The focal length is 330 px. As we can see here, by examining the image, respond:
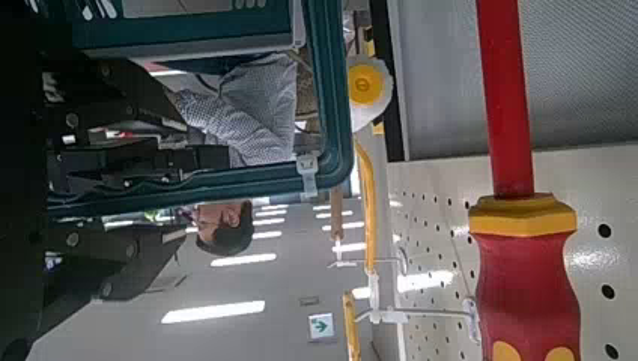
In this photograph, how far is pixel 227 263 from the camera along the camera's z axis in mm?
3932

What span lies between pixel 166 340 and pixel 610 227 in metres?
3.887

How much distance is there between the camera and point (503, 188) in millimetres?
83

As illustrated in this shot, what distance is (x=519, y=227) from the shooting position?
7.5 cm

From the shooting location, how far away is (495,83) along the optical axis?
0.083m

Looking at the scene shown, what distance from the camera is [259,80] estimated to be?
1.166 m

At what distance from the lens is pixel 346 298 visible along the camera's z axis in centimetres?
44.3

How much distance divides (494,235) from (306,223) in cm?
424.7

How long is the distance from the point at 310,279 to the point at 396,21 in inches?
137.45

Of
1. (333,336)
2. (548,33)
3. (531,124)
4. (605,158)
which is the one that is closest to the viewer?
(605,158)

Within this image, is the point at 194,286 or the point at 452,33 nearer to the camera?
the point at 452,33

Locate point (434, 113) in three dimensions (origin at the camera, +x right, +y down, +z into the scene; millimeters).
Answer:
(130, -82, 376)

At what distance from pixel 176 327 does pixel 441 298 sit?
370.7 centimetres

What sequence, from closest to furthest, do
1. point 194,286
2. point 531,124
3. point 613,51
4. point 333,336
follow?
1. point 613,51
2. point 531,124
3. point 333,336
4. point 194,286

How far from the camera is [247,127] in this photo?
104.6 centimetres

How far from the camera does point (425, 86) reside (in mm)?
392

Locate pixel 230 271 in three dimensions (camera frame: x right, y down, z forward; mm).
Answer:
(-1060, 1029, 3839)

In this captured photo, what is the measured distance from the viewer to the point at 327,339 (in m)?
3.171

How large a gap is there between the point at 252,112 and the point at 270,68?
0.190 metres

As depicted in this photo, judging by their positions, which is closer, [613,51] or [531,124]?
[613,51]

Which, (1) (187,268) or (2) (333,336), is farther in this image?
(1) (187,268)

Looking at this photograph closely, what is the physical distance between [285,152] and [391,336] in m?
1.883

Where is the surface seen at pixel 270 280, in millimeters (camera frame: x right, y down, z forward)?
(-580, 1098, 3718)
